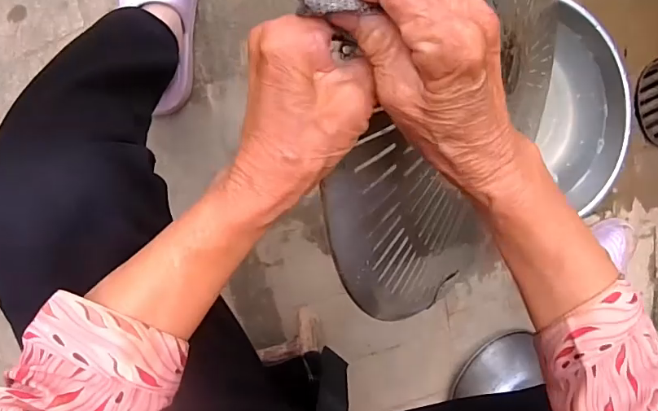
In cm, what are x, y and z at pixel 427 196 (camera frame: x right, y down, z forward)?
(7.5, -0.8, 37.6)

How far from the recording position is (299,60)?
0.223 m

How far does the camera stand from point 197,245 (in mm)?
236

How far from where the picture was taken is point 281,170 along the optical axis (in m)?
0.234

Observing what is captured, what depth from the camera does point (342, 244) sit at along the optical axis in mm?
316

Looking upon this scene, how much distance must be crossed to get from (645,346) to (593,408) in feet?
0.159

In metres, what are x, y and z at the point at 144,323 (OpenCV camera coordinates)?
(-0.090, 0.057, 0.230)

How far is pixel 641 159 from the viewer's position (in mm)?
785

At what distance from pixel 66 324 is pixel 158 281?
5.3 centimetres

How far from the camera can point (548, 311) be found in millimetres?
257

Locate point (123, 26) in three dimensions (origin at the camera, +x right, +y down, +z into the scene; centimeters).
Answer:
(-19.7, -18.7, 45.2)

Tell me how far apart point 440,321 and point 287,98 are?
0.603 meters

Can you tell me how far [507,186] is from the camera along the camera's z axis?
0.237 meters

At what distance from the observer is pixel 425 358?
769 mm

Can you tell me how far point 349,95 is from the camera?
0.230 m
